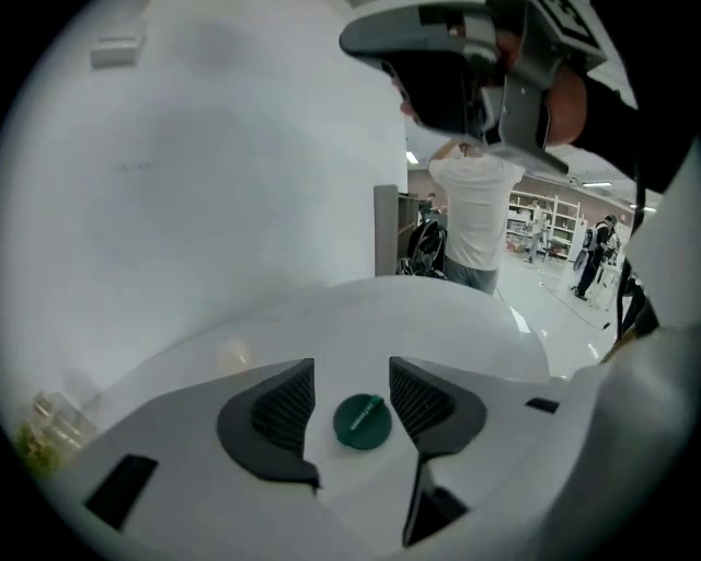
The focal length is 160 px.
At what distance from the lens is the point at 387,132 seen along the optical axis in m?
0.896

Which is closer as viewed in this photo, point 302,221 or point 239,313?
point 239,313

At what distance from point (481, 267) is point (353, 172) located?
35.05 inches

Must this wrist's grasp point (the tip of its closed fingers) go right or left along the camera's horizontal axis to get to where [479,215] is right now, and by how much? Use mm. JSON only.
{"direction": "right", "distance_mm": 708}

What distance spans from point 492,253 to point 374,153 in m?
0.890

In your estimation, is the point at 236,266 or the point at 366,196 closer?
the point at 236,266

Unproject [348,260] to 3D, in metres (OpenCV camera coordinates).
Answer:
(-0.006, -0.086, 0.736)

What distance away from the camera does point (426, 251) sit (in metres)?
1.018

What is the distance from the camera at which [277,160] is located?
334 mm

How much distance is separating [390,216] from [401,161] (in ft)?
2.756

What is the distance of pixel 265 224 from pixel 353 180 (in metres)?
0.469

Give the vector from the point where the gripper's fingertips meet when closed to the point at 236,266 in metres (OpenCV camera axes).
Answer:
(-0.249, -0.080, 0.198)

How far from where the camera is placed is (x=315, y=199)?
0.482 m

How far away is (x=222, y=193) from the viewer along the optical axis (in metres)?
0.251

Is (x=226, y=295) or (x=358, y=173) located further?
(x=358, y=173)

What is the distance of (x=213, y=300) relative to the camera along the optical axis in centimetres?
27.1

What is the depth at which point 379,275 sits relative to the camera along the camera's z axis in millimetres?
1054

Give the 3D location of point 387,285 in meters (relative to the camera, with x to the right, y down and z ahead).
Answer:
(0.090, 0.015, 0.394)

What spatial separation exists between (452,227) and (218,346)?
1.174 metres

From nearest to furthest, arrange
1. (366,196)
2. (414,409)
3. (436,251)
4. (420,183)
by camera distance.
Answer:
1. (414,409)
2. (366,196)
3. (436,251)
4. (420,183)

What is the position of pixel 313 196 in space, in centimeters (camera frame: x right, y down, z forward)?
(-11.2, -25.7, 47.3)

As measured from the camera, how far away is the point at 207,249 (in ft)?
0.818

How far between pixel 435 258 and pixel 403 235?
10.30 inches

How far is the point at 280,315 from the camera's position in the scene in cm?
31.0

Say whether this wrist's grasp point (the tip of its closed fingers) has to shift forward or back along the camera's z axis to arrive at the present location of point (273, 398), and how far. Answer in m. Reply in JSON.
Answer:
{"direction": "back", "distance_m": 0.057}

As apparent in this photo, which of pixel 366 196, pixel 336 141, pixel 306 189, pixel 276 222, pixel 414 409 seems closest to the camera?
pixel 414 409

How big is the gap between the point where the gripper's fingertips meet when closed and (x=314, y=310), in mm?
227
